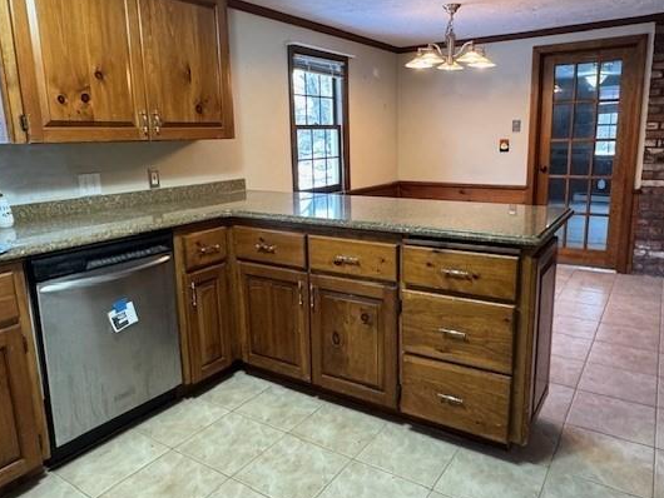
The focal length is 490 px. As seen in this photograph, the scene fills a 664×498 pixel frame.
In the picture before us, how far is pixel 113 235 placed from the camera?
206cm

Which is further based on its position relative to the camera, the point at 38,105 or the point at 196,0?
the point at 196,0

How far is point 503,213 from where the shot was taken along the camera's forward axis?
2227mm

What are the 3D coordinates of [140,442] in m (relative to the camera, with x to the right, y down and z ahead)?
(-0.83, 0.84, 2.19)

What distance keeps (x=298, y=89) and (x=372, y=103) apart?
1.20 metres

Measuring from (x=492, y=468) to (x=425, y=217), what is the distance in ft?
3.50

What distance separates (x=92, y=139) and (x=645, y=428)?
284 centimetres

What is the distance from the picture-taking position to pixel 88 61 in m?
2.24

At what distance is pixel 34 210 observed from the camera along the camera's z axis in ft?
7.93

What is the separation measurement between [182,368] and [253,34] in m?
2.36

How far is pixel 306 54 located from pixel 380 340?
107 inches

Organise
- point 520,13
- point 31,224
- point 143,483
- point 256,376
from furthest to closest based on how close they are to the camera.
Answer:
point 520,13, point 256,376, point 31,224, point 143,483

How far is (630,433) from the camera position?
6.96 feet

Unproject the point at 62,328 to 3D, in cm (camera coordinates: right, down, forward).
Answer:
(-104, 31, 195)

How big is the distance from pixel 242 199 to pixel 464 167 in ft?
9.76

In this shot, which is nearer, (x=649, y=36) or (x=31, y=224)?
(x=31, y=224)

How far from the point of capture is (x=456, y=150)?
204 inches

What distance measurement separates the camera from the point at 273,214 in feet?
7.88

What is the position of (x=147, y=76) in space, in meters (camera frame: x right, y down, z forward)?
(-0.93, -0.87, 2.47)

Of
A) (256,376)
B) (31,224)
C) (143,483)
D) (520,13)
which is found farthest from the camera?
(520,13)

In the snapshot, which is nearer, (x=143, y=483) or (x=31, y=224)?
(x=143, y=483)

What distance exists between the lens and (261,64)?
11.7 feet

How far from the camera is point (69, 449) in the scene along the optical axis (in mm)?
2072
